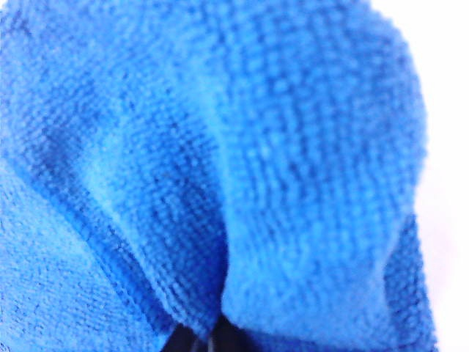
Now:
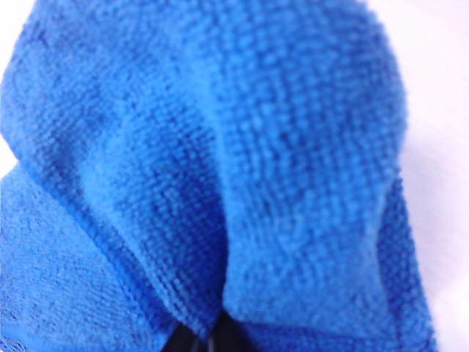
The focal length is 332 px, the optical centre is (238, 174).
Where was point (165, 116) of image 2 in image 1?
moved
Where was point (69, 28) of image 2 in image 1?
moved
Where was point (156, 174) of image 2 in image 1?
moved
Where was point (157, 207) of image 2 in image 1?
moved
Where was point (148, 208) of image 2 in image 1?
moved
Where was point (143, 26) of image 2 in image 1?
moved
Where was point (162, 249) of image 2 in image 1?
moved
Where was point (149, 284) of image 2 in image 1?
moved
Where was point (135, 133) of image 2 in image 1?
moved
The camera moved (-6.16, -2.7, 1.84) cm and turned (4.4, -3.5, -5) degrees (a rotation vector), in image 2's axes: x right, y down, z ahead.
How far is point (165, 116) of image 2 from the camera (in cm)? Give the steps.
In image 1: it moved, so can't triangulate
Estimated depth: about 7.9 cm
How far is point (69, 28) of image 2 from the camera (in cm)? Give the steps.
In image 1: it moved, so can't triangulate
Estimated depth: about 8.1 cm
